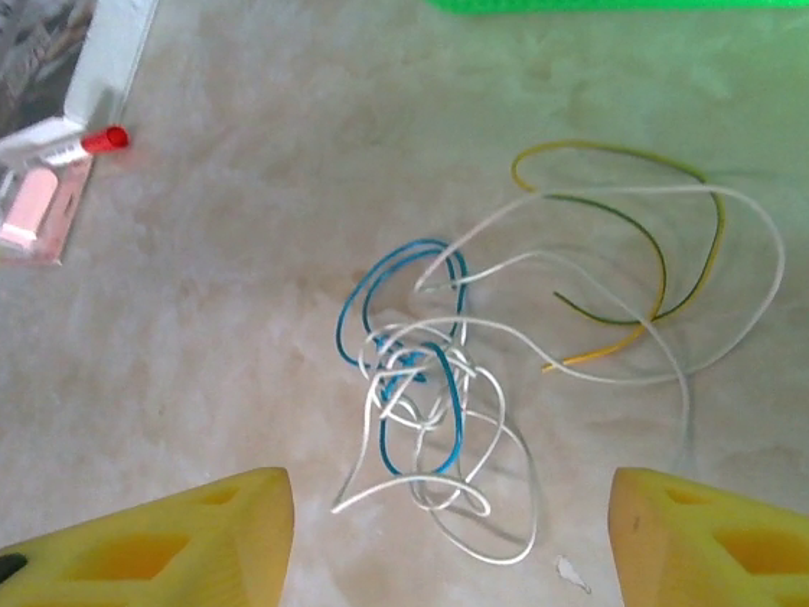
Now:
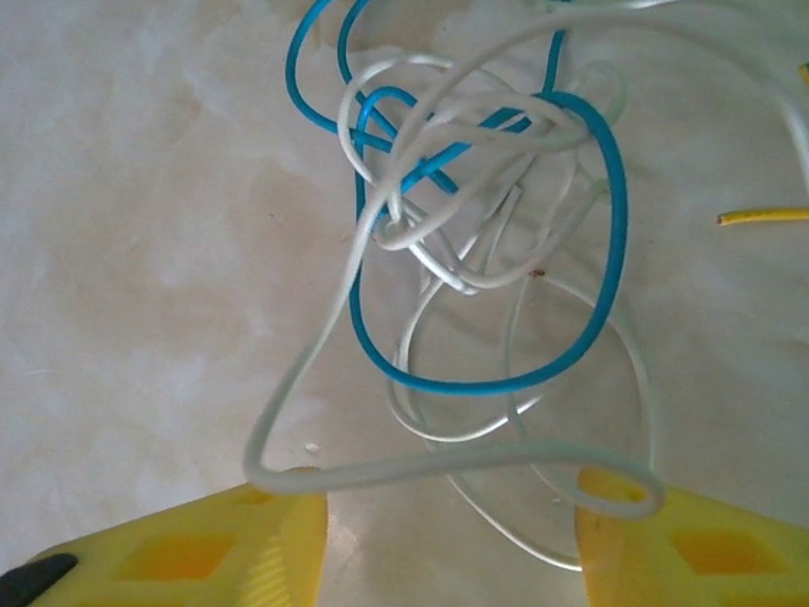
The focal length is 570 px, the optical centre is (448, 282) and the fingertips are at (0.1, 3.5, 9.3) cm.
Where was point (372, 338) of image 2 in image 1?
[394, 463]
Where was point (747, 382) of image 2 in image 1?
[576, 449]
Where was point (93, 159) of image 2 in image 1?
[253, 396]
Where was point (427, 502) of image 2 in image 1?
[438, 550]
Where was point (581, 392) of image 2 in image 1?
[501, 469]
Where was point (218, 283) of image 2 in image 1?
[322, 453]
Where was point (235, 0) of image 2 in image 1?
[313, 298]
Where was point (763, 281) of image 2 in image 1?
[572, 395]
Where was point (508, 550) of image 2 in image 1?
[481, 566]
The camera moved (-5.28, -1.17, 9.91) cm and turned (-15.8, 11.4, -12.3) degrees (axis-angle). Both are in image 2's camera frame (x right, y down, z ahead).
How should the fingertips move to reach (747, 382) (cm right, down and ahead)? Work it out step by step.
Match in image 1: (576, 449)
Lens distortion: small
Without the rotation = (576, 449) rotated by (15.8, -11.4, 12.3) degrees = (438, 296)
Disparity in x = 438 − 747 = -309 px
Pixels from centre = 438 − 448 = -10 px
Depth = (focal length × move right − pixels from centre × move ahead) / disparity = (570 × (-5.28) − (-10) × 9.91) / (-309) = (-3009.6 − (-99.1)) / (-309) = -2910.5 / (-309) = 9.4 cm
Right of the camera = (x − centre x) × depth / focal length = (747 − 448) × 9.4 / 570 = 4.9 cm
Down from the camera = (y − centre y) × depth / focal length = (382 − 282) × 9.4 / 570 = 1.6 cm
Offset = (right, down, depth) − fingertips = (4.9, 1.6, 9.4) − (0.1, 3.5, 9.3) = (4.8, -1.9, 0.1) cm
Between the fingers? maybe
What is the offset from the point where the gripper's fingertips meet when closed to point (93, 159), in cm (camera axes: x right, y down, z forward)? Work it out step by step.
Match in image 1: (253, 396)
Lens distortion: small, but the shift is too small to rely on once the turn is undone
Estimated depth ≈ 14.5 cm
Right of the camera ≈ -9.2 cm
Down from the camera ≈ -3.2 cm
Offset = (right, down, depth) − fingertips = (-9.2, -3.2, 14.5) − (0.1, 3.5, 9.3) = (-9.3, -6.7, 5.2) cm
Between the fingers? no
